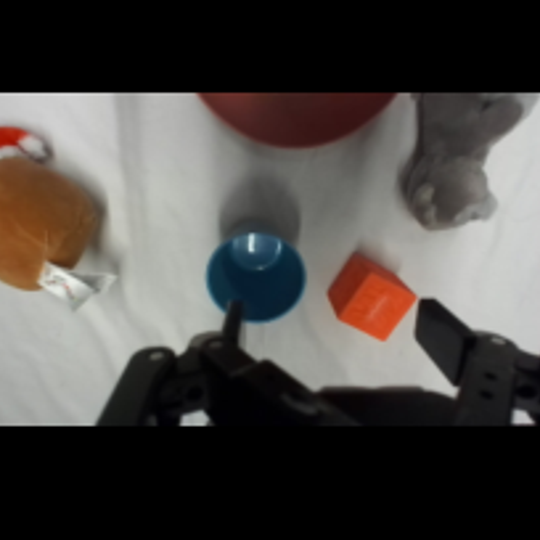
Question: Between the pink bowl @ (295, 115) and the small blue cup @ (255, 276), what's the distance in m? Use a full sentence.
Answer: The pink bowl @ (295, 115) and the small blue cup @ (255, 276) are 0.157 m apart.

Question: Give me the range from the camera to the small blue cup @ (255, 276). Report lengths in m. Use a full sentence.
Answer: The z-distance from the camera to the small blue cup @ (255, 276) is 0.332 m.

Question: need distance the grey plush toy @ (453, 154) to the spot at (54, 308)
Report lengths in m. Use a full sentence.
Answer: The distance from the grey plush toy @ (453, 154) to the spot at (54, 308) is 0.419 m.

Question: Which has the lower depth value, the spot at (178, 321) or the grey plush toy @ (453, 154)? Use a full sentence.
Answer: Between the spot at (178, 321) and the grey plush toy @ (453, 154), the lens is nearest to the grey plush toy @ (453, 154).

Question: In the actual world, the spot at (223, 284) is how far from the orange-brown toy @ (33, 221) in m? Use a full sentence.
Answer: A straight line from the spot at (223, 284) to the orange-brown toy @ (33, 221) would be 0.155 m long.

Question: Find the depth of the spot at (223, 284). Report lengths in m. Use a full sentence.
Answer: Relative to the camera, the spot at (223, 284) sits at a depth of 0.296 m.

Question: Is the spot at (3, 311) at a shallower depth than the pink bowl @ (295, 115)? Yes or no?
Answer: No.

Question: Looking at this photo, what's the depth of the spot at (72, 345) in m? Use a full sentence.
Answer: The spot at (72, 345) is at a depth of 0.370 m.

